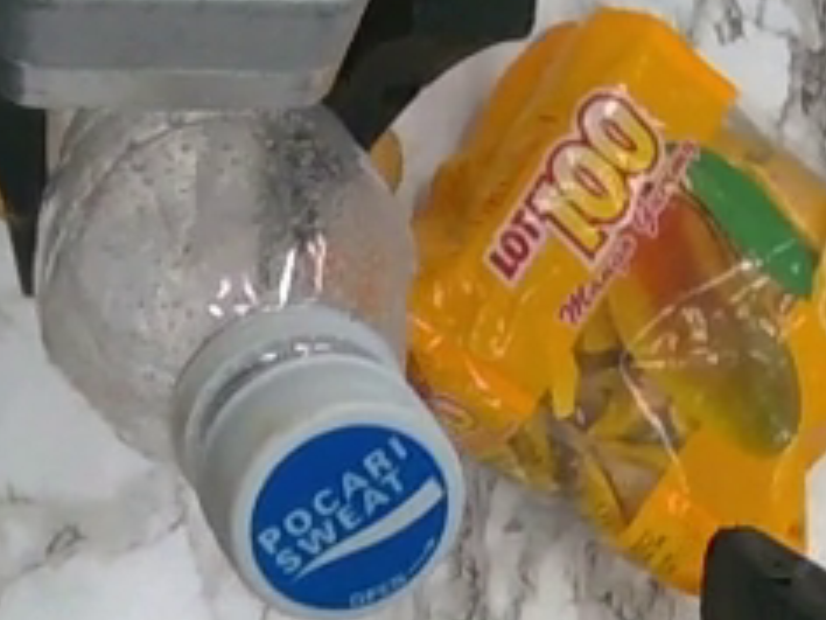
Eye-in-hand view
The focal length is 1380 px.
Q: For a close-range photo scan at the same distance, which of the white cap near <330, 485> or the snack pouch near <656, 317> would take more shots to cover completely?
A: the snack pouch
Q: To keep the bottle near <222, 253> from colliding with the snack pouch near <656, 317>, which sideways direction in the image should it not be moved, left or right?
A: right
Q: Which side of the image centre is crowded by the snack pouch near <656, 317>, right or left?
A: right
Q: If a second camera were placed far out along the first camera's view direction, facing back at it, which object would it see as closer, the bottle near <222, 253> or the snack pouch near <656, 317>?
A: the snack pouch
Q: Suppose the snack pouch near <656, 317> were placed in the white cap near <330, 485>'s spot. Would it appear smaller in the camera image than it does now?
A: no
